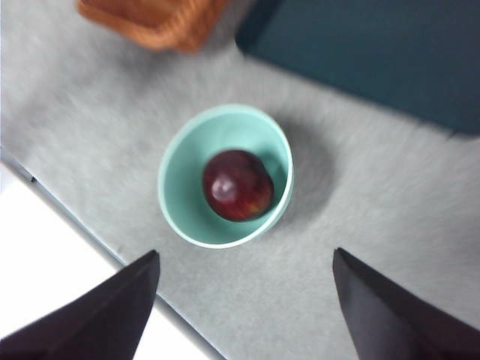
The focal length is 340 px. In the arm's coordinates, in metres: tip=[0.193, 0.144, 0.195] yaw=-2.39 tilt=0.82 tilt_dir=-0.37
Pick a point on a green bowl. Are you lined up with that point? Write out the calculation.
Green bowl: at (227, 127)
Going straight down, the gripper lands at: (335, 284)
Offset right in the picture ≈ -0.082 m
Offset up in the picture ≈ 0.142 m
Picture right, in the arm's axes = (cos(yaw), sin(yaw)) = (cos(-2.39), sin(-2.39)) = (-0.731, -0.683)
Picture up, in the arm's axes = (-sin(yaw), cos(yaw)) = (0.683, -0.731)
Move = offset right × picture right + offset up × picture up = -0.082 × (-0.731, -0.683) + 0.142 × (0.683, -0.731) = (0.157, -0.048) m
Goal = tip + move = (0.193, 0.144) + (0.157, -0.048) = (0.350, 0.096) m
Distance to move = √(0.157² + (-0.048)²) = 0.164 m
Lined up (within 0.02 m)? 0.164 ≥ 0.02, so no
